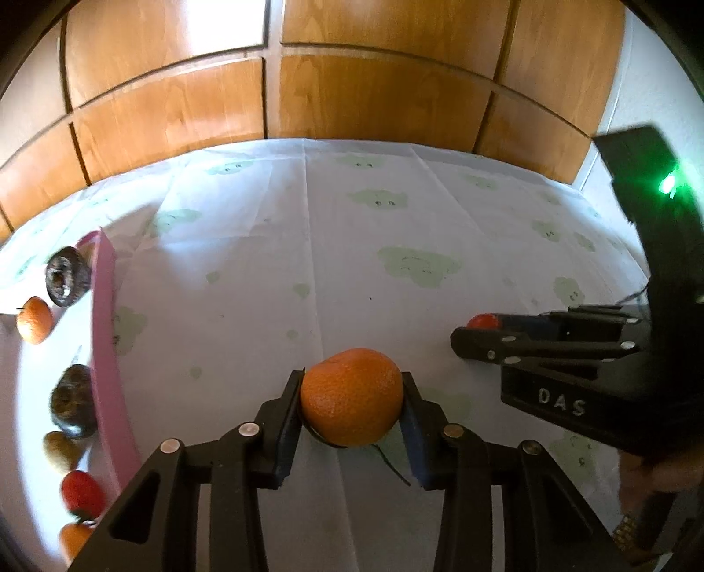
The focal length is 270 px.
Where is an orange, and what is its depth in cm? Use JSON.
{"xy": [353, 392], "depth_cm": 8.8}
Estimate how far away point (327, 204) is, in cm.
24.0
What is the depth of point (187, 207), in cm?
22.1
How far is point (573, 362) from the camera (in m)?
0.068
